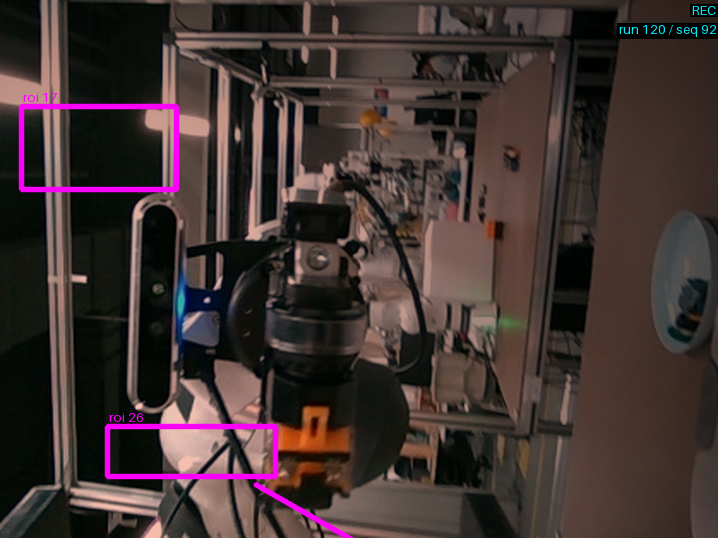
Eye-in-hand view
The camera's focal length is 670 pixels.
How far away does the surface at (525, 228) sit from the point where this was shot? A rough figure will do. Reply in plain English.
About 228 cm from the camera.
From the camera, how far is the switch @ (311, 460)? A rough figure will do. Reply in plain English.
Close to 24 cm.
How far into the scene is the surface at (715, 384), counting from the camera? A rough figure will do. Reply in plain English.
Roughly 47 cm from the viewpoint.
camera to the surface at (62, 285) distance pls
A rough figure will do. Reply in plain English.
Roughly 141 cm.
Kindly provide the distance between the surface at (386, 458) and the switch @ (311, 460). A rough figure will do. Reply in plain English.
Around 23 cm, point to point.
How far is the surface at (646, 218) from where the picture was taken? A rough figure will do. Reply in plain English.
About 111 cm.
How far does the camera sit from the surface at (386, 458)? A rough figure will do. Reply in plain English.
It's about 46 cm away.
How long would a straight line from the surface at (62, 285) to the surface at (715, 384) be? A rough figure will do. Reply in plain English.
Straight line: 130 cm.
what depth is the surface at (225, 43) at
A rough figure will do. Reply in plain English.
I'd say 200 cm.
